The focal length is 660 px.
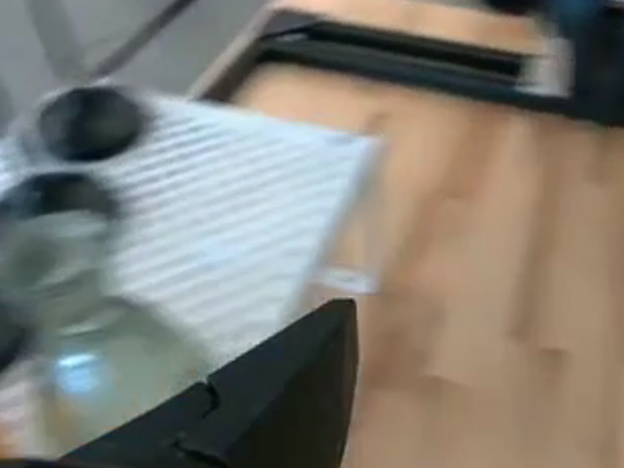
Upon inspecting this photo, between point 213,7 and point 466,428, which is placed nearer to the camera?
point 466,428

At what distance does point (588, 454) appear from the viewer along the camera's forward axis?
1.281ft

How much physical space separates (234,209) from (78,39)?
7.526ft

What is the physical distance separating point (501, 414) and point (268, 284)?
0.188 m

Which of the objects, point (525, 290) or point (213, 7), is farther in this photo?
point (213, 7)

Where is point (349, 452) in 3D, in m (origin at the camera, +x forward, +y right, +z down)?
(0.414, 0.025, 0.135)

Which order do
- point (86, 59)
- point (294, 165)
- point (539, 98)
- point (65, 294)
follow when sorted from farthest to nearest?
point (86, 59)
point (539, 98)
point (294, 165)
point (65, 294)

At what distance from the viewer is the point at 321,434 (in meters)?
0.088

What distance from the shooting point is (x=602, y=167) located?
579 mm

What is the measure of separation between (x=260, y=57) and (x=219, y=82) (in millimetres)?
64

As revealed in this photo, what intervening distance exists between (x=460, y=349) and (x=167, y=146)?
23.7 cm

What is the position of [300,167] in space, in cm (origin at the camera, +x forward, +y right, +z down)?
(40.2, -0.5, -4.0)

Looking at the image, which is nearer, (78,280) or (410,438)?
(78,280)

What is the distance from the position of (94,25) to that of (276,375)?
2657mm

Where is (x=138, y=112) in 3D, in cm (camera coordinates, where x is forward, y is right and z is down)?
(43.7, -10.4, -7.6)

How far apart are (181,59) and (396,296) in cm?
201.7

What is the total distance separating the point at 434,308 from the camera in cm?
48.8

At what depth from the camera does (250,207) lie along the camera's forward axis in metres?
0.382

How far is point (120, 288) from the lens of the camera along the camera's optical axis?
0.344 meters

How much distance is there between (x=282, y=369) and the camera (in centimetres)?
8.1

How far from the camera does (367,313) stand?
19.38 inches

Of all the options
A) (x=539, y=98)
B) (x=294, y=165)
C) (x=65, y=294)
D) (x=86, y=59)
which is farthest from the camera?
(x=86, y=59)

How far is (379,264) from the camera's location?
0.525 metres
